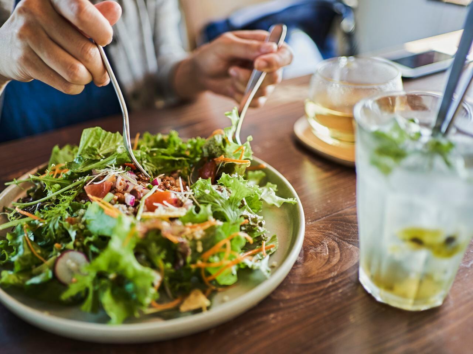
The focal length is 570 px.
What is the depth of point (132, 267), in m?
0.404
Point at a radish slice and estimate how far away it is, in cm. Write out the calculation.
Position in the image: (69, 266)
Edge pixels: (57, 279), (82, 252)
Size in pixels = sqrt((82 - 57)^2 + (279 - 252)^2) = 37 px
True size ≈ 2.8 cm
Distance from the camera = focal length * true size / size in pixels = 570 * 2.8 / 37 = 43.1 cm
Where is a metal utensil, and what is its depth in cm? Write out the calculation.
Position in the image: (123, 111)
Edge pixels: (101, 46), (146, 176)
Size in pixels = sqrt((146 - 101)^2 + (176 - 46)^2) = 138 px
True size ≈ 13.2 cm
Distance from the camera = focal length * true size / size in pixels = 570 * 13.2 / 138 = 54.5 cm
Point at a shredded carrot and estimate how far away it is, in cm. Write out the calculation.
Position in the image: (238, 261)
Edge pixels: (207, 278), (274, 244)
Size in pixels = sqrt((274 - 207)^2 + (278 - 244)^2) = 75 px
True size ≈ 5.8 cm
Distance from the camera = focal length * true size / size in pixels = 570 * 5.8 / 75 = 44.1 cm
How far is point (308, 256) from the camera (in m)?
0.482
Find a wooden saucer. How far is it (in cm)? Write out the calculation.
Position in the image: (322, 145)
Edge pixels: (294, 126), (354, 165)
Size in pixels = sqrt((354 - 294)^2 + (165 - 126)^2) = 72 px
True size ≈ 8.1 cm
Distance from the camera = focal length * true size / size in pixels = 570 * 8.1 / 72 = 64.1 cm
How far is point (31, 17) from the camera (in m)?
0.517
